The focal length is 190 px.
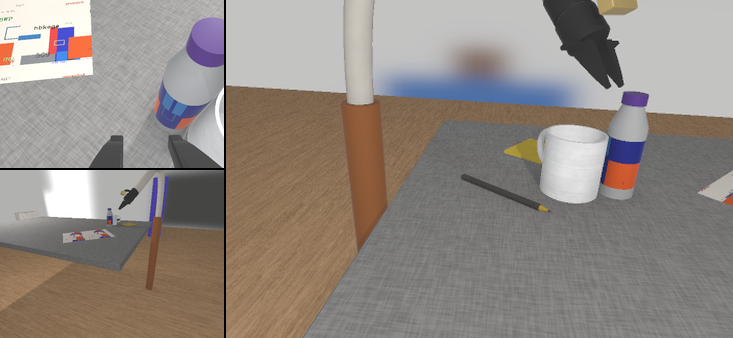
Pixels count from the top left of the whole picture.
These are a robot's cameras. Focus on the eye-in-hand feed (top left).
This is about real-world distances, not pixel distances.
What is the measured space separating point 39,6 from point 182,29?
0.247m

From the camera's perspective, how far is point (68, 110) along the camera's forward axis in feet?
0.813

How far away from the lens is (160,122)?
21.2cm

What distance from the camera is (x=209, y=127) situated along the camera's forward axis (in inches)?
6.15

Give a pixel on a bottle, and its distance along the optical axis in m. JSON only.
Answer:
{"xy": [195, 73], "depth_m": 0.129}

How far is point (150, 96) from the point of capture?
0.249 metres

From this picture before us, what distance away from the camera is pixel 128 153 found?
214mm

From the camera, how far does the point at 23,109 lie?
25.4 cm

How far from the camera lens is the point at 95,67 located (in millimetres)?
279

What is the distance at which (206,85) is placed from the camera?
0.133m

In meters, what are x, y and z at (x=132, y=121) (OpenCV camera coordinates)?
(0.026, 0.047, 0.233)

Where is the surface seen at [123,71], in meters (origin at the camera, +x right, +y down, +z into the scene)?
(0.016, -0.016, 0.271)
